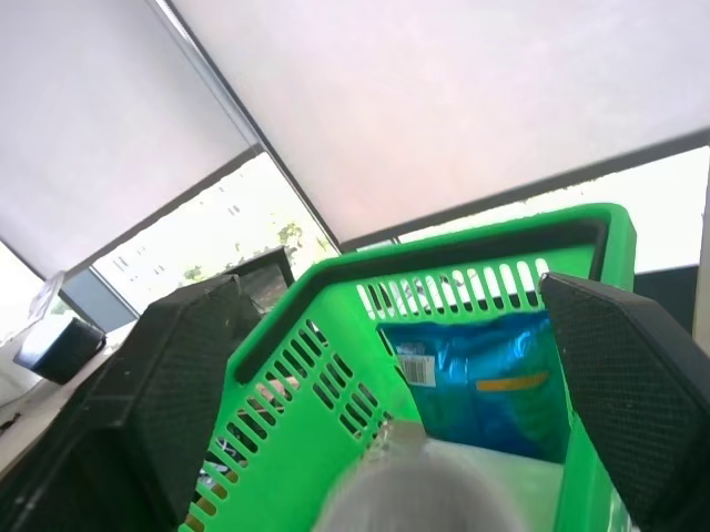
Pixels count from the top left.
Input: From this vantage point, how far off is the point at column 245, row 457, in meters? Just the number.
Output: 0.319
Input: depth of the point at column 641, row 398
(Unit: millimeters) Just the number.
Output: 67
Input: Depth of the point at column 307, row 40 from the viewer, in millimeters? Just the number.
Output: 754
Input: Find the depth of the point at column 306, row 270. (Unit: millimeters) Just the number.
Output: 399
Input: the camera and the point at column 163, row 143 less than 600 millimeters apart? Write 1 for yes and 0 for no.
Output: 0
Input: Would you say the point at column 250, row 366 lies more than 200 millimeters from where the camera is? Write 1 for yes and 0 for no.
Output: 1
